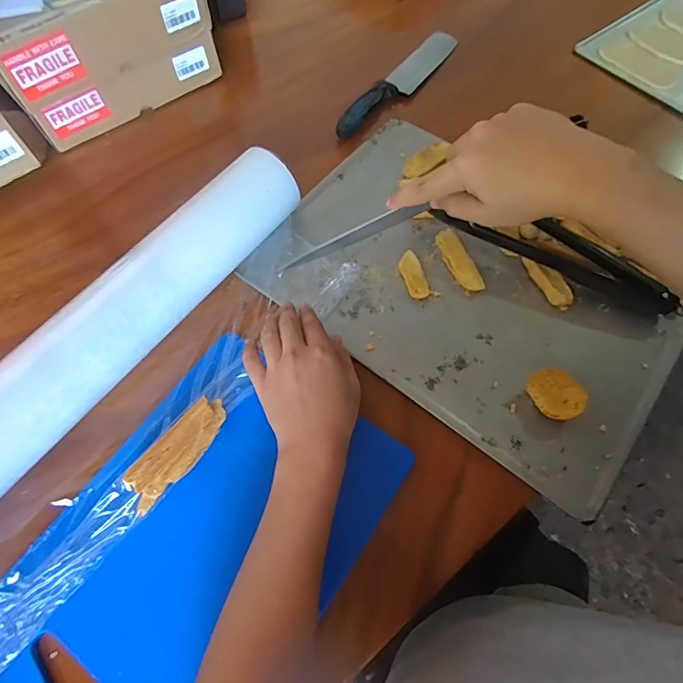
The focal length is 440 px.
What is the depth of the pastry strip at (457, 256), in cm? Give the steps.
Edge pixels: (440, 231), (477, 292)
True span across the view ≈ 8.3 cm
Apparent span = √((477 − 440)² + (292 − 231)²) = 71 px
Depth = focal length × true span / apparent span = 440 × 8.3 / 71 = 51.4 cm
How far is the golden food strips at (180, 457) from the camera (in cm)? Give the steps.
Edge pixels: (134, 493), (223, 406)
True span across the view ≈ 11.3 cm
Apparent span = √((223 − 134)² + (493 − 406)²) = 124 px
Depth = focal length × true span / apparent span = 440 × 11.3 / 124 = 40.1 cm
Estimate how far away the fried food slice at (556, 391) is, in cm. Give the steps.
Edge pixels: (537, 371), (576, 417)
True span across the view ≈ 6.0 cm
Apparent span = √((576 − 537)² + (417 − 371)²) = 60 px
Depth = focal length × true span / apparent span = 440 × 6.0 / 60 = 44.0 cm
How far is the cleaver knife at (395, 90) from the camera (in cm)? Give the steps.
Edge pixels: (337, 137), (453, 37)
True span across the view ≈ 22.5 cm
Apparent span = √((453 − 337)² + (137 − 37)²) = 153 px
Depth = focal length × true span / apparent span = 440 × 22.5 / 153 = 64.7 cm
